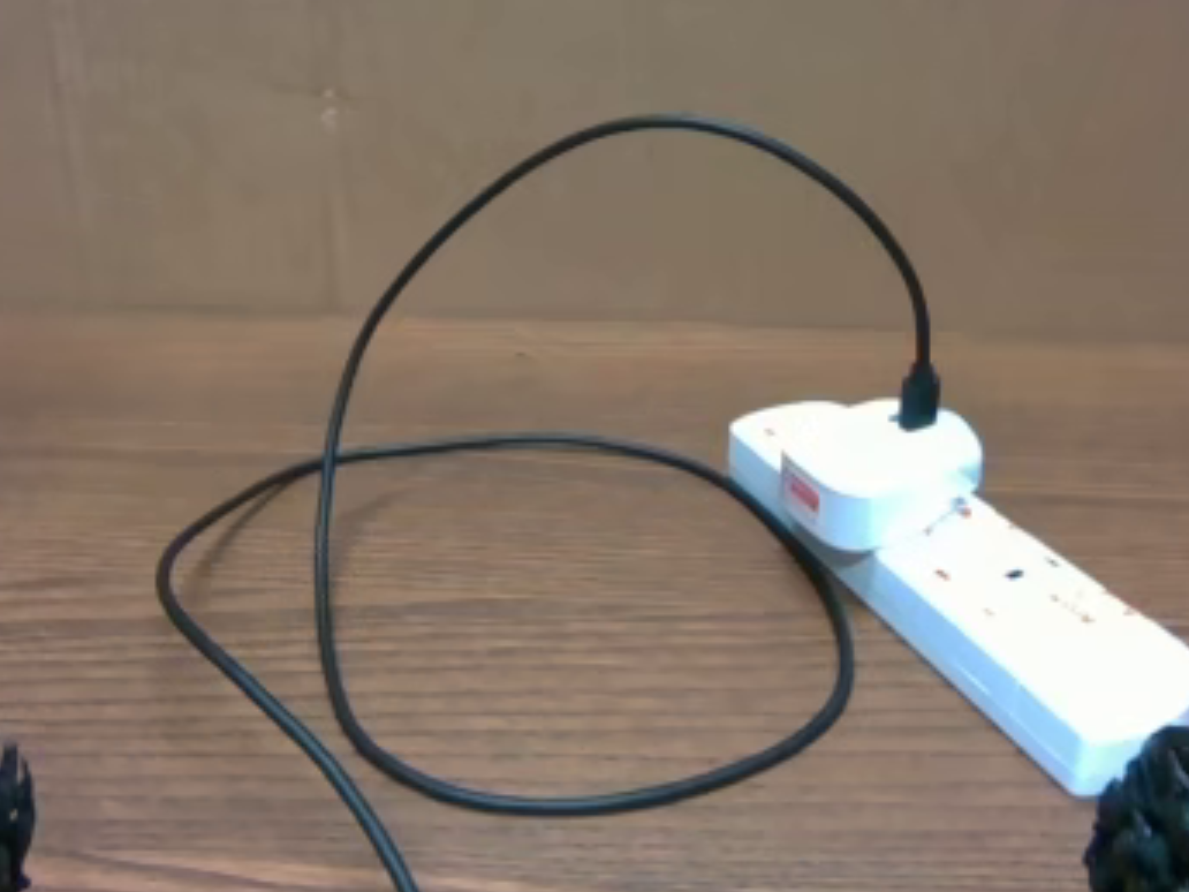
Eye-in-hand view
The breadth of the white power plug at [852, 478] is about 7 cm.
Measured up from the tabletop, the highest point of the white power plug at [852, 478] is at 6 cm.
